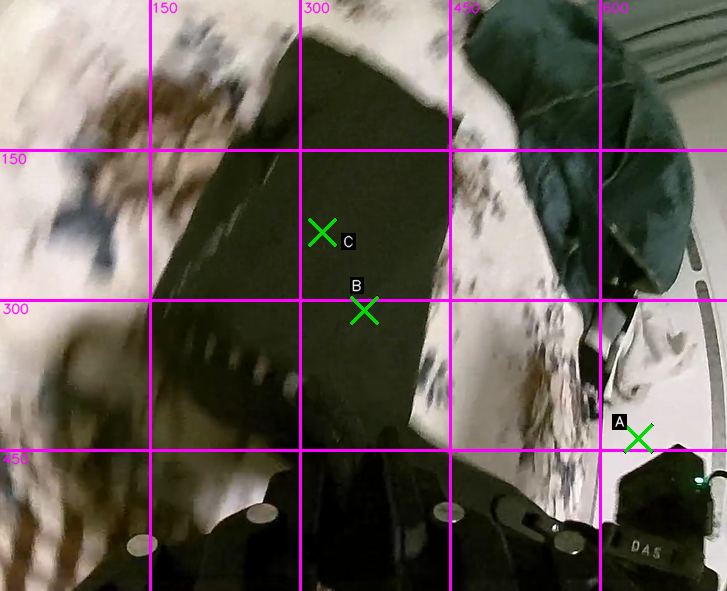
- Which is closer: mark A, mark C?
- mark C
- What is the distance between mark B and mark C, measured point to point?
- 69 mm
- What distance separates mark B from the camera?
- 306 mm
